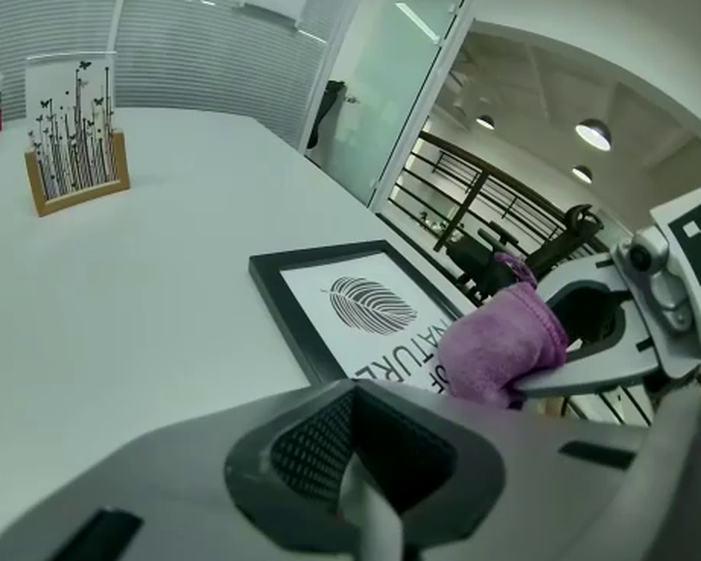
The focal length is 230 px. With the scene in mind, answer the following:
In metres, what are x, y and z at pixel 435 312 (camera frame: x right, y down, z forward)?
(0.077, 0.030, 0.200)

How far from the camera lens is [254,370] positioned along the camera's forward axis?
115mm

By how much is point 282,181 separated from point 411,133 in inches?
79.57

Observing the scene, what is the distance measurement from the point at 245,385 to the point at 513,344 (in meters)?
0.146

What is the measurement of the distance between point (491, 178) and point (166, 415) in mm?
2169

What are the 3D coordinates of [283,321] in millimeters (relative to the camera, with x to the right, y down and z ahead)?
(-40, 25, 135)

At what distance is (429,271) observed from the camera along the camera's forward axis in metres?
0.267

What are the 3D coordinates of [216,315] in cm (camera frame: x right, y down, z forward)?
(-8.1, 2.2, 12.9)

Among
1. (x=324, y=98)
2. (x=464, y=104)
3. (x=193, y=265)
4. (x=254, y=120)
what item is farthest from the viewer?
(x=464, y=104)

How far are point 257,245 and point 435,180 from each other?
268.5 cm

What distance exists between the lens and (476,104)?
10.441ft

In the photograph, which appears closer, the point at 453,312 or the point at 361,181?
the point at 453,312

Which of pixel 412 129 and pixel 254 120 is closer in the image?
pixel 254 120

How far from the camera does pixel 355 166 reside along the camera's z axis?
2.406m

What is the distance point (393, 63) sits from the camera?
1.685m

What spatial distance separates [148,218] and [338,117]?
291.6 centimetres

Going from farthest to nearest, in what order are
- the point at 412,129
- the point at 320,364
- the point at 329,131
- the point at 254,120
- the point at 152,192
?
the point at 329,131
the point at 412,129
the point at 254,120
the point at 152,192
the point at 320,364

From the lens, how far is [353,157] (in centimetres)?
238.7

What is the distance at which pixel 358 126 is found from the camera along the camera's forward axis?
2214mm

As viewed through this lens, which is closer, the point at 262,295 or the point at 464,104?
the point at 262,295

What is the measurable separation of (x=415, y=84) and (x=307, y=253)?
2.340m

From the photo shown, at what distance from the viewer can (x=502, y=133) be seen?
309.1 centimetres

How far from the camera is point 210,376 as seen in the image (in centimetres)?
10.3
